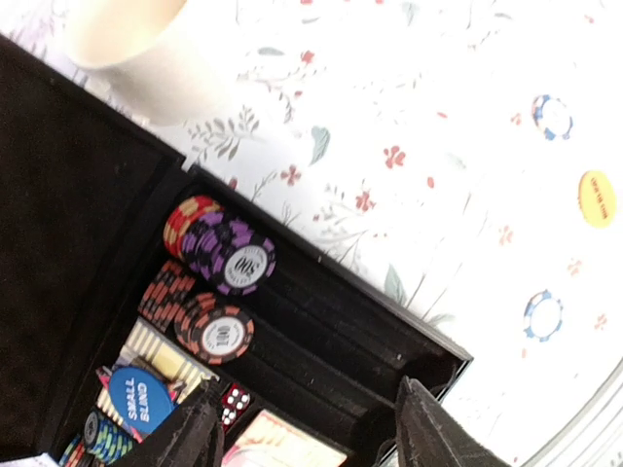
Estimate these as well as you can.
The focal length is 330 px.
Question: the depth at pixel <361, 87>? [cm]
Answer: 21.1 cm

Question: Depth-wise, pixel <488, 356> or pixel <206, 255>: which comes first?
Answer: pixel <206, 255>

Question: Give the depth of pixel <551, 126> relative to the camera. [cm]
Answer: 20.3 cm

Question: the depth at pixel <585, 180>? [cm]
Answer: 20.0 cm

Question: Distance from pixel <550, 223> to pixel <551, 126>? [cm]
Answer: 7.6 cm

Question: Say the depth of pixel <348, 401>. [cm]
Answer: 19.4 cm

